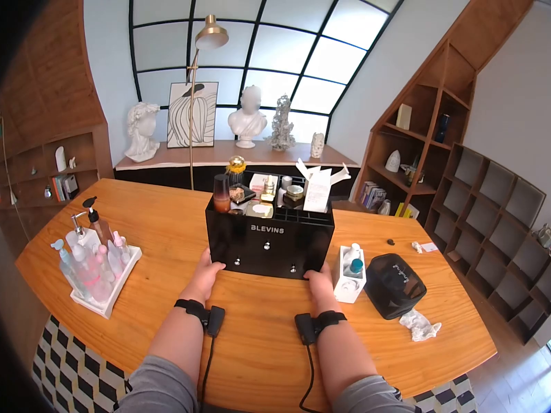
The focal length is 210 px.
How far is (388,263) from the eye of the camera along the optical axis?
49.9 centimetres

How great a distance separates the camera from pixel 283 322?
426mm

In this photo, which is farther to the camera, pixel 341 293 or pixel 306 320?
pixel 341 293

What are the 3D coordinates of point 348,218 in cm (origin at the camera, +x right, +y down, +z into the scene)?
(30.1, 5.2, 83.7)

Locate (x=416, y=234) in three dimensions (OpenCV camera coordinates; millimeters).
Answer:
(627, 131, 790)

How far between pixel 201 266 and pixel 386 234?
0.690 m

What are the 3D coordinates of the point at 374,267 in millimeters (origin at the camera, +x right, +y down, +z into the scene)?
(262, 167, 508)

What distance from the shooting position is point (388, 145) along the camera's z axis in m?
2.038

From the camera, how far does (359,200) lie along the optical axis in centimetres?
244.4

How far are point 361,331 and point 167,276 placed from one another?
0.507m

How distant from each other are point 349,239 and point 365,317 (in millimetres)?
334

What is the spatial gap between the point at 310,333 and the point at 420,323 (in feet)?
1.068

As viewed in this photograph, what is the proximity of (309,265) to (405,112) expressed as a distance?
193.0 cm

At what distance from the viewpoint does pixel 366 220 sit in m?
0.847

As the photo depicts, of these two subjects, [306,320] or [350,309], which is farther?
[350,309]

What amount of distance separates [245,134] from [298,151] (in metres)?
0.628

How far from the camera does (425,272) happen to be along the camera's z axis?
0.580m

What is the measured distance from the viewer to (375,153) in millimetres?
2093

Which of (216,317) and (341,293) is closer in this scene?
(216,317)

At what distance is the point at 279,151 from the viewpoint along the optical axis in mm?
2370

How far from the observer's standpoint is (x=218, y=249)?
0.546m
